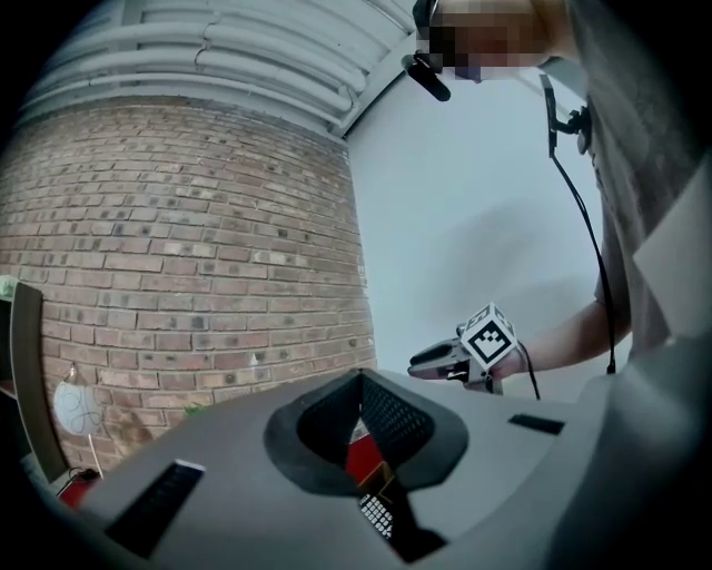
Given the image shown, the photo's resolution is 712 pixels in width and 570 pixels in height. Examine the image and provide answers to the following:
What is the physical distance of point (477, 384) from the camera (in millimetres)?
227

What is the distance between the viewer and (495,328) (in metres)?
0.202

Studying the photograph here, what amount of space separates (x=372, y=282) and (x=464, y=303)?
1.476 ft

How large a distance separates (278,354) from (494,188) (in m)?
0.921

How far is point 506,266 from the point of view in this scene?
39.7cm

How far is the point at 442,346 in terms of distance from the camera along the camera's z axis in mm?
319

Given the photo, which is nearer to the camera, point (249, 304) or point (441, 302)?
point (249, 304)

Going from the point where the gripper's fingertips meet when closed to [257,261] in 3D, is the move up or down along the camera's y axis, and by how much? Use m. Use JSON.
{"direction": "up", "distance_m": 0.144}

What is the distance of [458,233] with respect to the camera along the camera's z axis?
526mm

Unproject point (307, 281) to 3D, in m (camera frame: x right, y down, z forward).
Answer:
(-0.197, -0.019, 0.668)

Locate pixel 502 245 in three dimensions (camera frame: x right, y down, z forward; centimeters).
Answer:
(44.5, -12.2, 40.8)

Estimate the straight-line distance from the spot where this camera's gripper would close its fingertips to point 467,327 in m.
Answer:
0.228

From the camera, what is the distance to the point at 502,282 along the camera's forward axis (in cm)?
40.8

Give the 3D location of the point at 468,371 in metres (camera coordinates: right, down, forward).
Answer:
(0.191, 0.145, 0.234)

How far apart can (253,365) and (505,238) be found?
2.909ft

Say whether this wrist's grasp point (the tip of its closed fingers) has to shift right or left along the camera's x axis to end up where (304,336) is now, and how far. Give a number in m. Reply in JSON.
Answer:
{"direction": "left", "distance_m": 0.202}

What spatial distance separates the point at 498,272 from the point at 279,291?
2.418 ft

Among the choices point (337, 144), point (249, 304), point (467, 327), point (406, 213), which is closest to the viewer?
point (467, 327)

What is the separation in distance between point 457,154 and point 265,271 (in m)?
0.876

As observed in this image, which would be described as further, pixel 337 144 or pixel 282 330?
pixel 337 144

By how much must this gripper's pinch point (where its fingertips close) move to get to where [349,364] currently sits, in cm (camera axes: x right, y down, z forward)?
(-3.4, 29.0, 57.7)

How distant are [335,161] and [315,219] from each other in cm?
56.7

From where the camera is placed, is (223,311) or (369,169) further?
(369,169)

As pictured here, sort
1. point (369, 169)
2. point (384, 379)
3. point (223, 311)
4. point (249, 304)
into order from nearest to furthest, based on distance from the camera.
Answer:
point (384, 379), point (223, 311), point (249, 304), point (369, 169)

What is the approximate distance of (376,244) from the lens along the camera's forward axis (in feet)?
2.744

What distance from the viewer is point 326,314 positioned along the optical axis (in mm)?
684

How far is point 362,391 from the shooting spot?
0.101m
